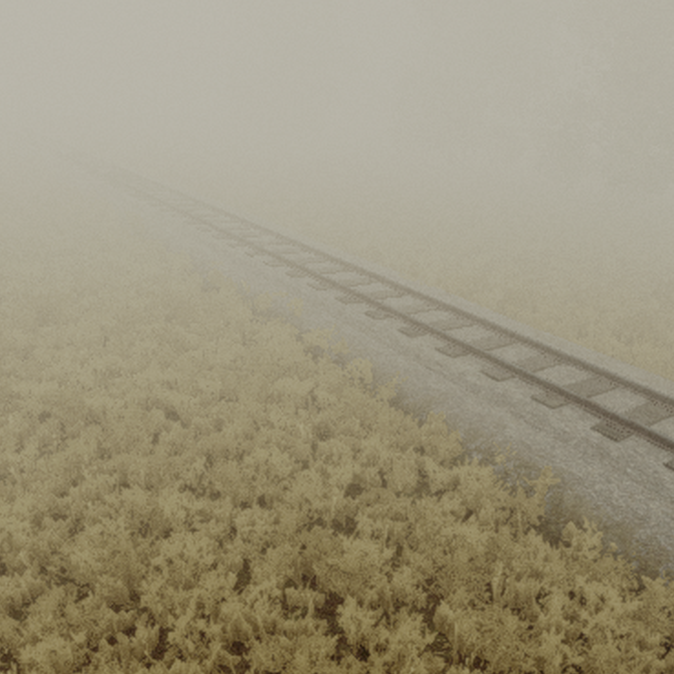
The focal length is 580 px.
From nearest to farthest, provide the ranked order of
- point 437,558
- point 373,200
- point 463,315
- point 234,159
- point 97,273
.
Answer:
point 437,558 < point 463,315 < point 97,273 < point 373,200 < point 234,159

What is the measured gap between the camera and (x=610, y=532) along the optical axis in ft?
24.5

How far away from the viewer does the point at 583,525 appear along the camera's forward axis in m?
7.70

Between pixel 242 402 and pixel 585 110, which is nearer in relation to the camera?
pixel 242 402

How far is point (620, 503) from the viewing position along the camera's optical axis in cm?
785

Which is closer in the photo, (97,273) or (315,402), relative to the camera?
(315,402)

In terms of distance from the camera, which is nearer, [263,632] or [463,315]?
[263,632]

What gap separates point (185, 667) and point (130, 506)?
102 inches

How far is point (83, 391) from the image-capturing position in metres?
9.93

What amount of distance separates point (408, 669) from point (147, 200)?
2393cm

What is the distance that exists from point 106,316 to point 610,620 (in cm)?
1126

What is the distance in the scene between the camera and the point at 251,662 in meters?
5.41

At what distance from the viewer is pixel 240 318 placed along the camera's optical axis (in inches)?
540

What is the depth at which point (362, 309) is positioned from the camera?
14334 mm

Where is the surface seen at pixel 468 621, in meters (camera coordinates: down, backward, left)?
(3.03, -5.87, -1.39)

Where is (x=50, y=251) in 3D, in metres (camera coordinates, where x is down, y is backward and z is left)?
(-2.48, -17.96, 8.61)

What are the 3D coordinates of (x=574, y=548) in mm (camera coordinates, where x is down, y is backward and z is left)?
(2771, -7325, -3087)

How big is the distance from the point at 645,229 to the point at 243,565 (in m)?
31.6

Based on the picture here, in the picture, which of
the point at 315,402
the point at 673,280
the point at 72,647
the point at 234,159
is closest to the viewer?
the point at 72,647

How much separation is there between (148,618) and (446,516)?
3.97m
